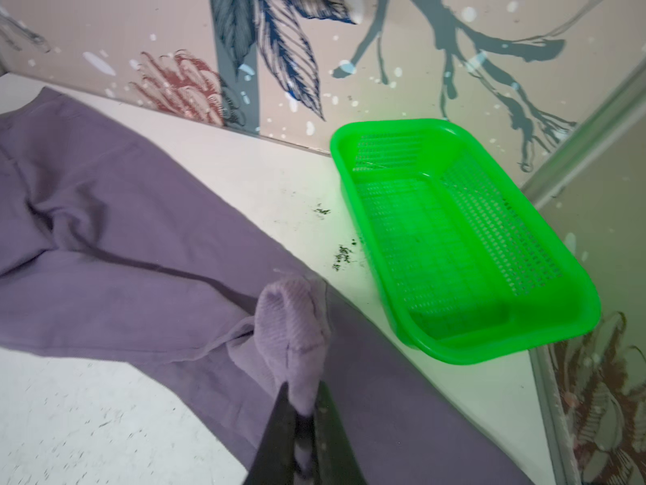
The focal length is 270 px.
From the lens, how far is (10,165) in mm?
390

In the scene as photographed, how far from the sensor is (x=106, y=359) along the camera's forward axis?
30.6 cm

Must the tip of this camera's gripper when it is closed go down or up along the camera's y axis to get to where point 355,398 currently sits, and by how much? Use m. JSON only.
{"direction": "down", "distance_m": 0.127}

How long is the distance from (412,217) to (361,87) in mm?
242

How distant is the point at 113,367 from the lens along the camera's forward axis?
1.003ft

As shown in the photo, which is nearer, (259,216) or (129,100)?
(259,216)

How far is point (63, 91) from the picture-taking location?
0.559 m

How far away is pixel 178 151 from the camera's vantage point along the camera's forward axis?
51.1 cm

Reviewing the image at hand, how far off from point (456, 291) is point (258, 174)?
388mm

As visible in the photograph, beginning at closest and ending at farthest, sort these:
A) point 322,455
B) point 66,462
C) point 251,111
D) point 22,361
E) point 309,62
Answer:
point 322,455 < point 66,462 < point 22,361 < point 309,62 < point 251,111

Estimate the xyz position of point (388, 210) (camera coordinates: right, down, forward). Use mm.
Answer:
(117, -55, 506)

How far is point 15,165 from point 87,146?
0.112 m

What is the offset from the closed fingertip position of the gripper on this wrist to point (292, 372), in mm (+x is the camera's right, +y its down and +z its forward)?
(-3, -13, -13)

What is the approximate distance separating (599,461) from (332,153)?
502mm

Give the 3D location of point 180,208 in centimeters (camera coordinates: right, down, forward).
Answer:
(-24.2, -5.3, 44.1)

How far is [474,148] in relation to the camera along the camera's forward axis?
0.485 meters

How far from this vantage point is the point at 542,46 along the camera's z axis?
41.2cm

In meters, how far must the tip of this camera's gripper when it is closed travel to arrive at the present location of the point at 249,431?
0.260

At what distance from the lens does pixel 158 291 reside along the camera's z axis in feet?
1.159

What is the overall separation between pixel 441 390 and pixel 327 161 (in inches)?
16.29

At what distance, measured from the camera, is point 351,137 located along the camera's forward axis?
46.9cm

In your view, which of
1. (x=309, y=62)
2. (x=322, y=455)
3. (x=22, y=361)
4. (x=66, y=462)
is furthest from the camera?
(x=309, y=62)

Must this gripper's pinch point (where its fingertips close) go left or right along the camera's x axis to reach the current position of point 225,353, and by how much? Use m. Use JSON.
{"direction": "left", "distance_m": 0.118}

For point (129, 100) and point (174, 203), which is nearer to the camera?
point (174, 203)

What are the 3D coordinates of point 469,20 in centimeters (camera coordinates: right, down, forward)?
(21.1, -30.0, 40.8)

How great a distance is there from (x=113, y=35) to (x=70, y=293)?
0.491 meters

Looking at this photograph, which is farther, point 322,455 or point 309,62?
point 309,62
